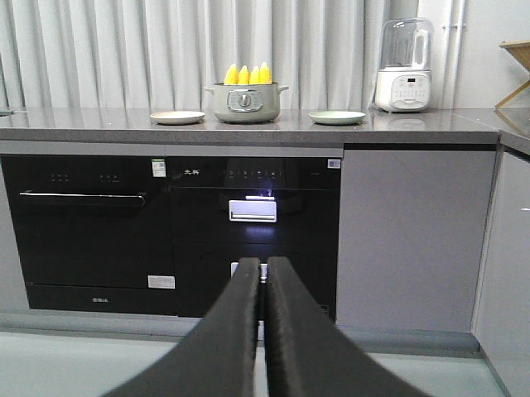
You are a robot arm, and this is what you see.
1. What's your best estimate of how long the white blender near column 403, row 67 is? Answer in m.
Around 0.362 meters long.
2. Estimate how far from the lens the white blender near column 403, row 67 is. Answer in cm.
167.6 centimeters or so.
